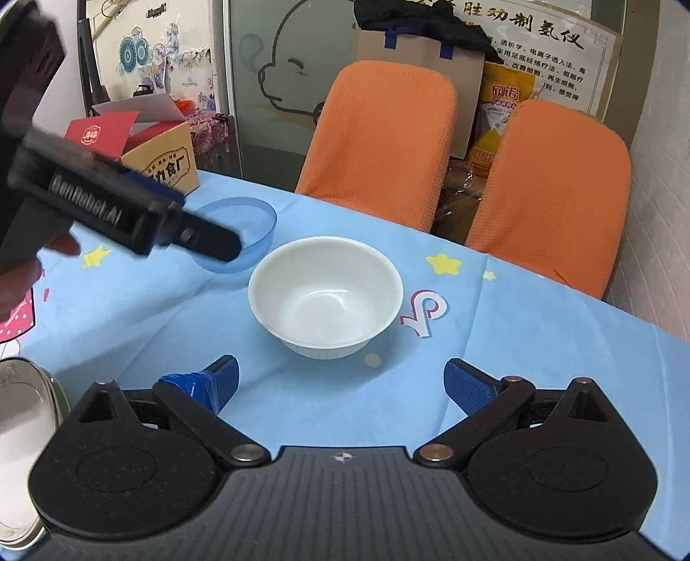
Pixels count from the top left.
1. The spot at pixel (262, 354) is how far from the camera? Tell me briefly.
From the viewpoint of this photo, the spot at pixel (262, 354) is 25.6 cm away.
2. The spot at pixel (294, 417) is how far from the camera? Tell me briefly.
From the viewpoint of this photo, the spot at pixel (294, 417) is 21.8 cm away.
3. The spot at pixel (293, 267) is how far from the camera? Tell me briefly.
From the viewpoint of this photo, the spot at pixel (293, 267) is 28.5 cm away.
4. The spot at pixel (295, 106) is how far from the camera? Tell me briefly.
From the viewpoint of this photo, the spot at pixel (295, 106) is 140.4 cm away.
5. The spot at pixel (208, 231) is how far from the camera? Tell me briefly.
From the viewpoint of this photo, the spot at pixel (208, 231) is 13.1 cm away.
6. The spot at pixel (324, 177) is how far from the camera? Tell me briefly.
From the viewpoint of this photo, the spot at pixel (324, 177) is 87.0 cm away.
